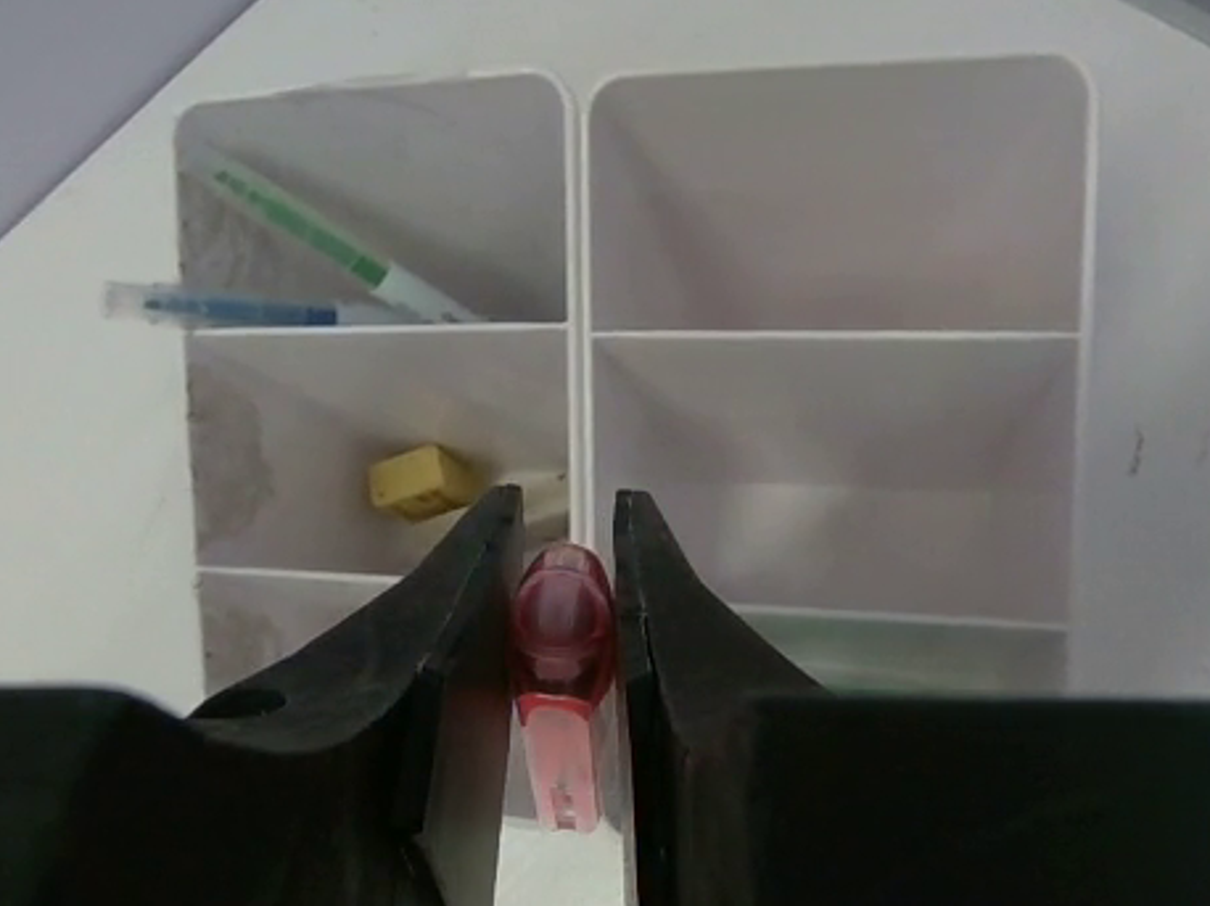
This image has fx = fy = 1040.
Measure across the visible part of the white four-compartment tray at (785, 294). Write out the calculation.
Physical size ≈ 18.9 cm
Edges: (191, 375), (1081, 375)
Size in the image = 1081 − 191 = 890 px
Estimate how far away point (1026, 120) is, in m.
0.197
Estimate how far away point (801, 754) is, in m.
0.033
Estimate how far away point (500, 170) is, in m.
0.239
